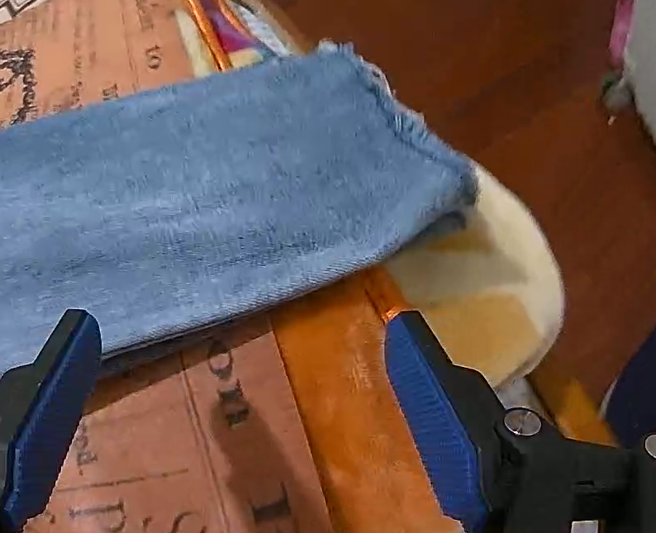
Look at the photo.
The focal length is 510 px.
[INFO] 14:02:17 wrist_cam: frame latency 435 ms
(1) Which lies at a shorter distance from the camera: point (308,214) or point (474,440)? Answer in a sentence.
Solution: It looks like point (474,440) is nearer.
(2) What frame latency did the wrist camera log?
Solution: The log gives a frame latency of 435 ms.
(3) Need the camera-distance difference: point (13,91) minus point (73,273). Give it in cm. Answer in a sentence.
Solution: Point (13,91) sits 12.2 cm further back.
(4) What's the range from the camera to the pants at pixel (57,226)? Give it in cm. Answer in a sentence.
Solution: It's about 17.4 cm away.
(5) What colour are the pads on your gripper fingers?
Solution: Blue.
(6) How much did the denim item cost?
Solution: Can't tell from the photo.
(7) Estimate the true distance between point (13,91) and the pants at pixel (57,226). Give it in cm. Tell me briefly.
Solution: Around 18.5 cm, point to point.
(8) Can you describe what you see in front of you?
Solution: A piece of folded blue denim with a frayed end lies across an orange-brown surface printed with dark lettering. A rounded cream and yellow piece sticks out beyond the denim, with a reddish-brown floor past it. Your two gripper fingers reach in from the bottom of the view.
